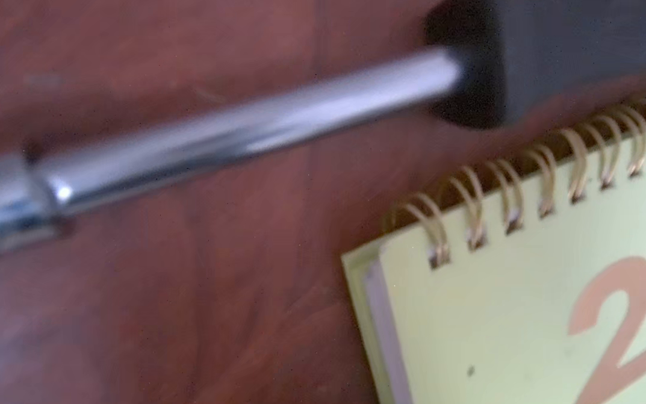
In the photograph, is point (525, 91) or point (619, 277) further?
point (619, 277)

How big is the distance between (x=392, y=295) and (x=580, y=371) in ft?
0.20

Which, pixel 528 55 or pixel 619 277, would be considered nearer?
pixel 528 55

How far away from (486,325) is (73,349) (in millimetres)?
78

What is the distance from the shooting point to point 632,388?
102mm

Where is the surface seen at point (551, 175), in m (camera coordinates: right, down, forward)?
(0.049, -0.005, 0.081)

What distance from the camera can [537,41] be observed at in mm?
62

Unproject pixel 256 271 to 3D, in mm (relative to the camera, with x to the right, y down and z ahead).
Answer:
(-12, 12, 77)

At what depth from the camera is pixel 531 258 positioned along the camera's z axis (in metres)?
0.09

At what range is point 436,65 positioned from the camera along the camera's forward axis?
63mm

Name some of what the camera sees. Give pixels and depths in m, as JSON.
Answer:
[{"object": "black-handled metal wrench", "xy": [623, 7], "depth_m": 0.067}]

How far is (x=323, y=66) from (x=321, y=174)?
18mm

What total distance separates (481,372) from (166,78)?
8.3cm

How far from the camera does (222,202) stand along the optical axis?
0.07m

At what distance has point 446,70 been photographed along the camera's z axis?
0.06 m

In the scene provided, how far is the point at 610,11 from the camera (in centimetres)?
6.6

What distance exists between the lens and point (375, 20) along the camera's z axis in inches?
2.79
